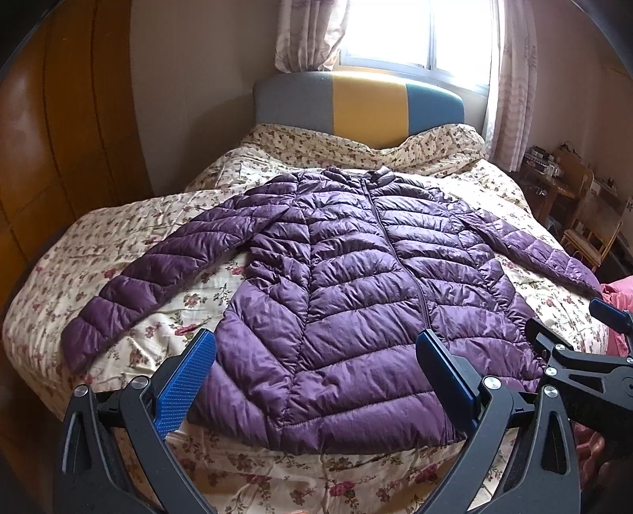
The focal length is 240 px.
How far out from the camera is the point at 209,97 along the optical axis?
114.9 centimetres

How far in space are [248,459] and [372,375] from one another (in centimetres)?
14.8

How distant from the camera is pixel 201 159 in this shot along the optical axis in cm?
141.5

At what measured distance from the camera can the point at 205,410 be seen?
167 mm

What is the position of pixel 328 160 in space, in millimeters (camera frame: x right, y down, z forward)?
(59, -483, 1073)

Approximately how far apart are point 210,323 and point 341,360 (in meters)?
0.169

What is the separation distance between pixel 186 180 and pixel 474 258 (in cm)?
177.2

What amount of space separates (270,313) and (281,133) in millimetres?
1014

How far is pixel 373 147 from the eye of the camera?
1065mm

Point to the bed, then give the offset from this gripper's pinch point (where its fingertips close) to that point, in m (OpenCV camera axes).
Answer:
(118,221), offset (-0.535, -0.148, 0.356)

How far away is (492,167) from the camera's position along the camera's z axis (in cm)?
90.8

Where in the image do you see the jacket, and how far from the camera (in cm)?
[356,285], 29.5 cm

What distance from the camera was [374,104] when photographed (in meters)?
0.972

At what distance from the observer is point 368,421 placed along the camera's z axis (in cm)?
16.2

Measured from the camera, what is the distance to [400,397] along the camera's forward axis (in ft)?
0.581

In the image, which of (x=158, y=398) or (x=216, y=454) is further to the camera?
(x=216, y=454)

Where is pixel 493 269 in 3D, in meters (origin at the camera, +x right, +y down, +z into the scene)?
(0.300, 0.011, 0.331)

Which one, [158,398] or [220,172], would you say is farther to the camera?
[220,172]

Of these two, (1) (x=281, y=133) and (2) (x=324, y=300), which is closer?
(2) (x=324, y=300)
